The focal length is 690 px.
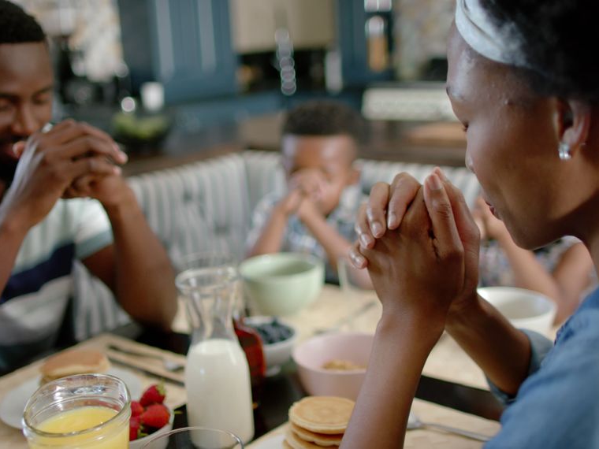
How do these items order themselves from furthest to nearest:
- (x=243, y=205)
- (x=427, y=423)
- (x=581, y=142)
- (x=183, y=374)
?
(x=243, y=205) → (x=183, y=374) → (x=427, y=423) → (x=581, y=142)

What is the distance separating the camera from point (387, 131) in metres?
2.97

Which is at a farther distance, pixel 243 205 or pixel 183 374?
pixel 243 205

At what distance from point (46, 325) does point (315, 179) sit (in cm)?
88

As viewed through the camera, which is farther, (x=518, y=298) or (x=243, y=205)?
(x=243, y=205)

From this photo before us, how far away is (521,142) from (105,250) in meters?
1.21

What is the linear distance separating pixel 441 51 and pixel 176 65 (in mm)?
2258

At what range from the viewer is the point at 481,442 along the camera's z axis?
37.2 inches

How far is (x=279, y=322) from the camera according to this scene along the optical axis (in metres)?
1.32

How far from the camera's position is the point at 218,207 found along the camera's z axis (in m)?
2.75

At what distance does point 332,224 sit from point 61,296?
0.88m

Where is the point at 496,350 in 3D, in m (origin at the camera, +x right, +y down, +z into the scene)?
(0.27, 0.18, 0.97)

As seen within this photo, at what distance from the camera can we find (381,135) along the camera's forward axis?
2.83m

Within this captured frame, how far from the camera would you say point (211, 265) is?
5.66 ft

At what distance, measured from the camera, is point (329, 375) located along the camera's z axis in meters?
1.06

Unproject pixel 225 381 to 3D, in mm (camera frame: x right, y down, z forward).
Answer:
(-106, 225, 980)

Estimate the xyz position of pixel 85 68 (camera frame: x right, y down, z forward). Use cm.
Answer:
(-160, -117, 507)

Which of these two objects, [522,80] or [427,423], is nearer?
[522,80]

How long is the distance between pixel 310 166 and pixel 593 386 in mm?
1598

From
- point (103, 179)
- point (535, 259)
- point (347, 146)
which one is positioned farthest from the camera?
point (347, 146)

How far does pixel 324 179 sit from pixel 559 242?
2.25 feet

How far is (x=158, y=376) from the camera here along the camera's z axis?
1.19 meters

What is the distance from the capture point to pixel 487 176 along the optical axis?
0.70 meters
